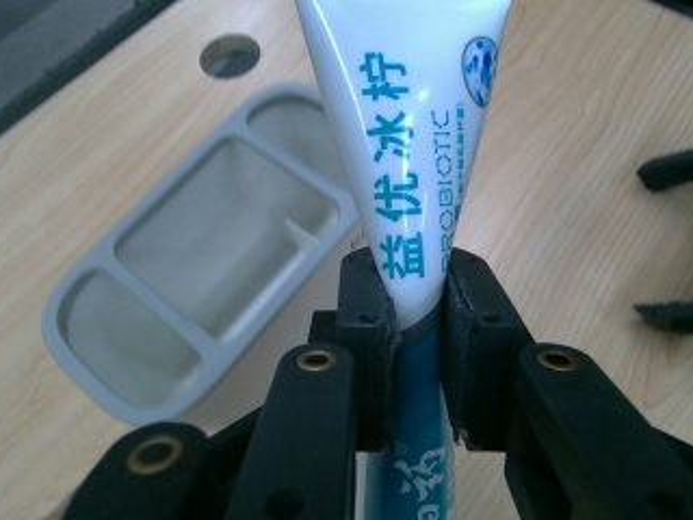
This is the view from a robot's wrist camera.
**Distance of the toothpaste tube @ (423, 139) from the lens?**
77 mm

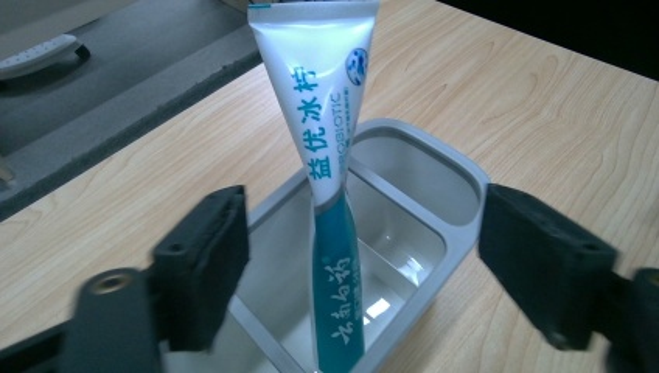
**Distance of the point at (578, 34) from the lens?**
705 mm

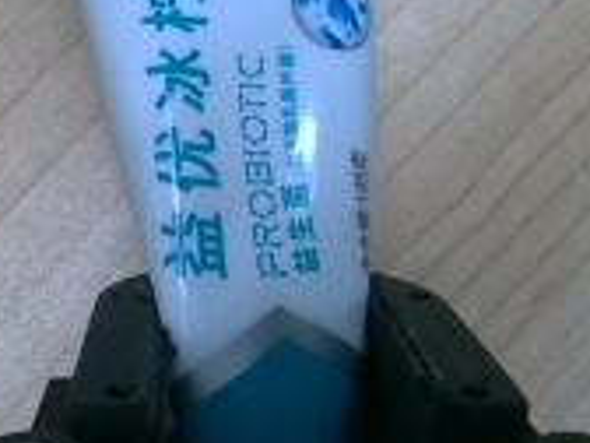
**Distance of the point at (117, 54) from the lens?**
82 mm

